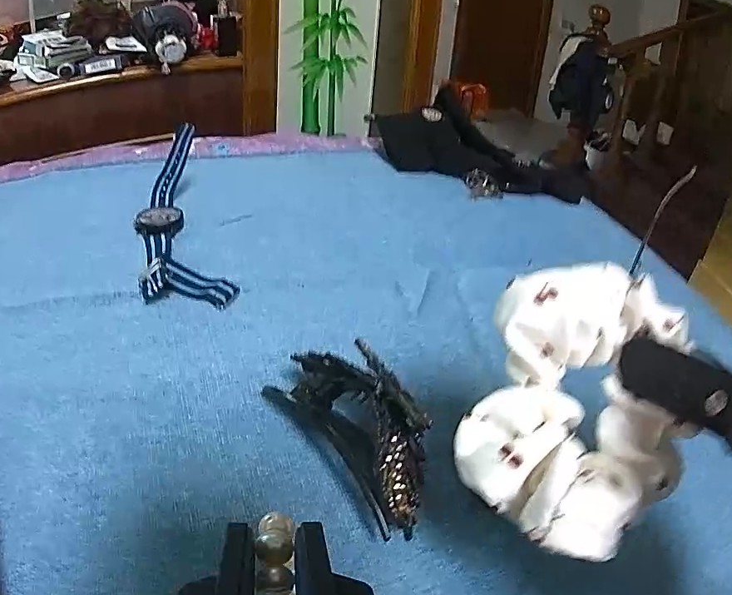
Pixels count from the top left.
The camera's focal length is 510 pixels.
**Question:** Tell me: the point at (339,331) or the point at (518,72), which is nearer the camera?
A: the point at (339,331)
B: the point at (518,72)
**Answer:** A

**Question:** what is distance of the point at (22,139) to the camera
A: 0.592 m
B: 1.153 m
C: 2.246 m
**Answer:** A

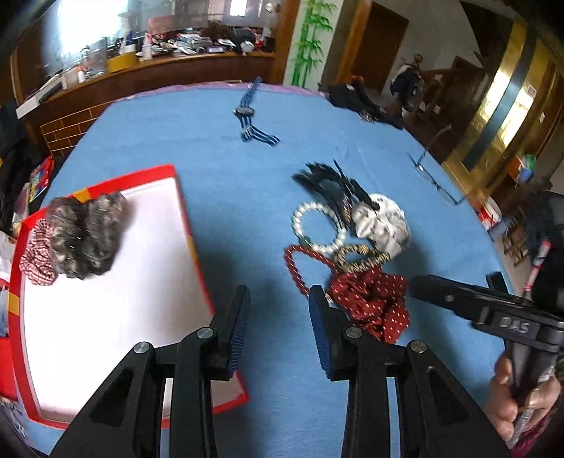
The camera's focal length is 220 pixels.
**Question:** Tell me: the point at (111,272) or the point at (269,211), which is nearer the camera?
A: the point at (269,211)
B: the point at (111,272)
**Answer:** B

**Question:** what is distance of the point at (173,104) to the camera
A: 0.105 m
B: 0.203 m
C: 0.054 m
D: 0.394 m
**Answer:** D

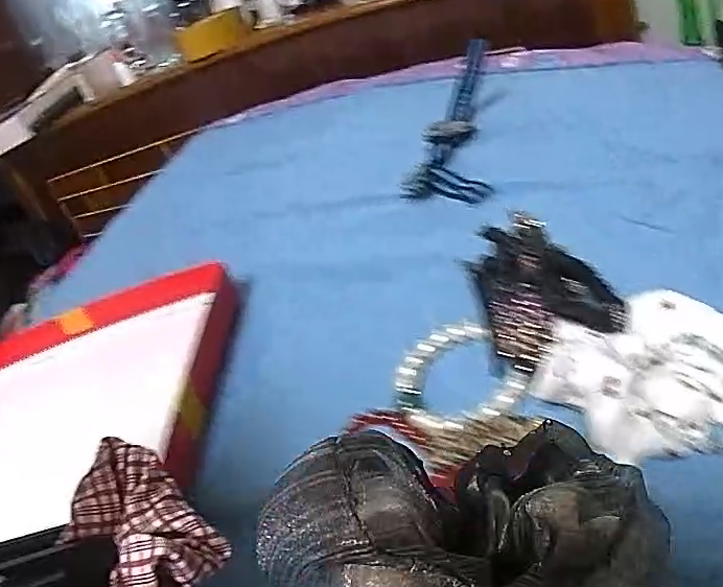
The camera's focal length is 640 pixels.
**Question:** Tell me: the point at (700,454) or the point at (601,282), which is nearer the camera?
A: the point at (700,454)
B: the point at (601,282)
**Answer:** A

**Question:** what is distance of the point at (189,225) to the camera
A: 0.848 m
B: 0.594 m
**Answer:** B

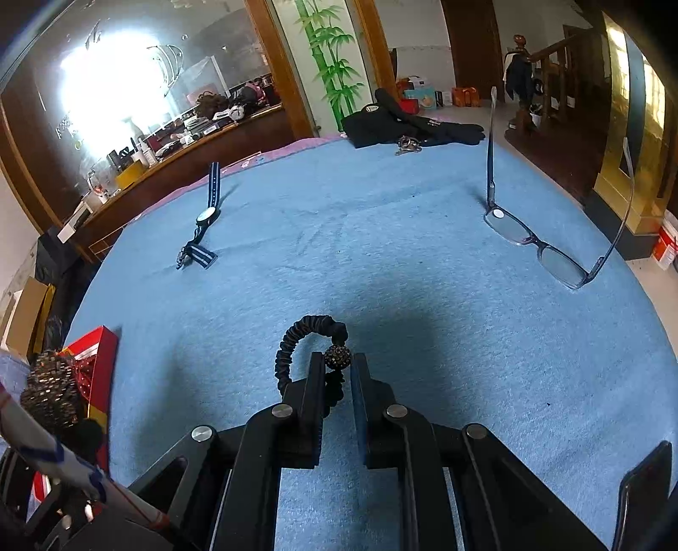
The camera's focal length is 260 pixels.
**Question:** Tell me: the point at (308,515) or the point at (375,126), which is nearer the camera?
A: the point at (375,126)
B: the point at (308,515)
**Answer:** B

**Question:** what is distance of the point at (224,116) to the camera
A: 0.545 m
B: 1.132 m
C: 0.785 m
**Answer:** A

